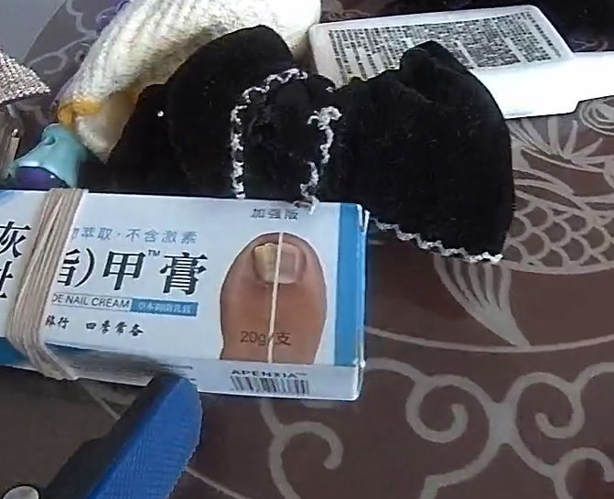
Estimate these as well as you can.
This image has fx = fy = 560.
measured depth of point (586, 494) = 107 mm
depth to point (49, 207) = 137 mm
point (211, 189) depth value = 132 mm
